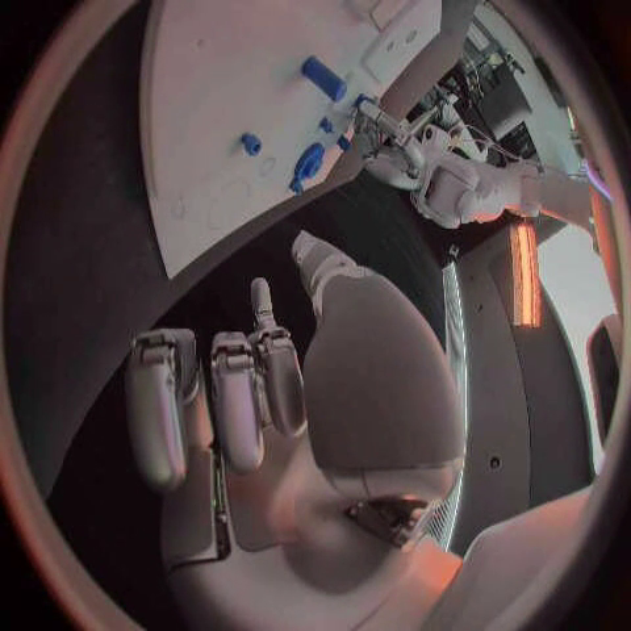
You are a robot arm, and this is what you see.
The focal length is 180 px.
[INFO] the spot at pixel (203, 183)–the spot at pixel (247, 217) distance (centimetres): 12.4
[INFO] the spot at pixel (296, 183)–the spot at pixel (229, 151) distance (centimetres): 17.5
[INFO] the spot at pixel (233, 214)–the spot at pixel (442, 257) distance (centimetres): 312.4
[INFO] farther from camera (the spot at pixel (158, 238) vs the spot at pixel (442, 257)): spot at pixel (442, 257)
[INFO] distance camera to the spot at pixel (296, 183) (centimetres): 27.2
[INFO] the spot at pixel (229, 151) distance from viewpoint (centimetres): 11.8
